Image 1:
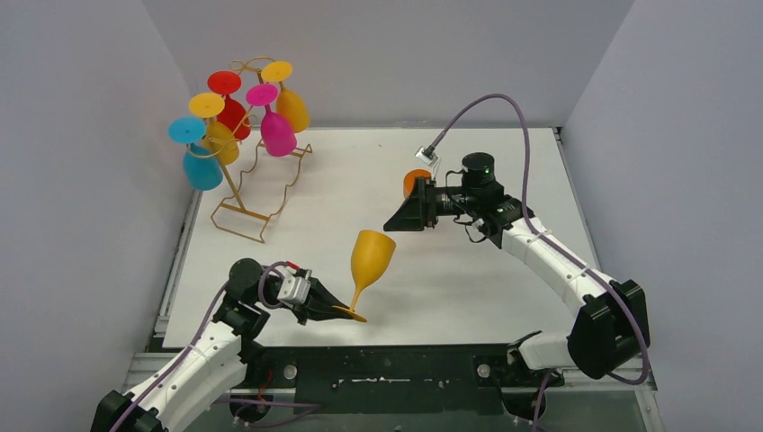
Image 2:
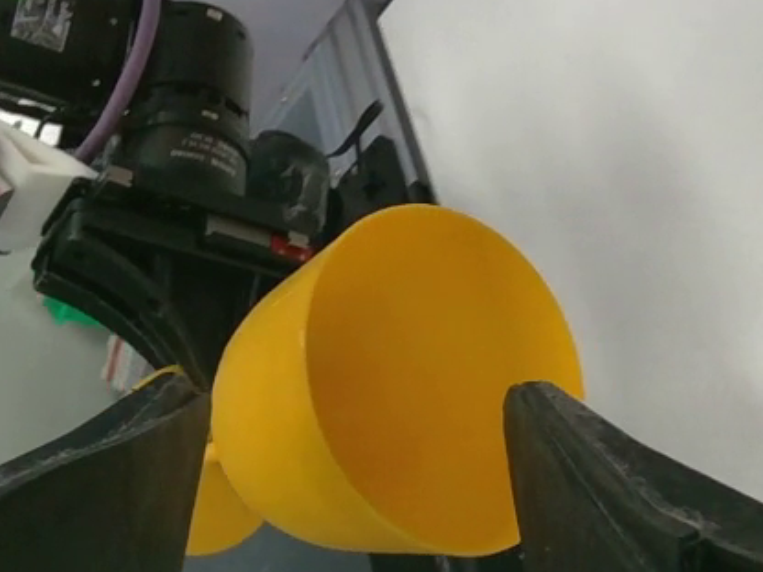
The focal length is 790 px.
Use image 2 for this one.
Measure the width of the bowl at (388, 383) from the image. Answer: 9.6 centimetres
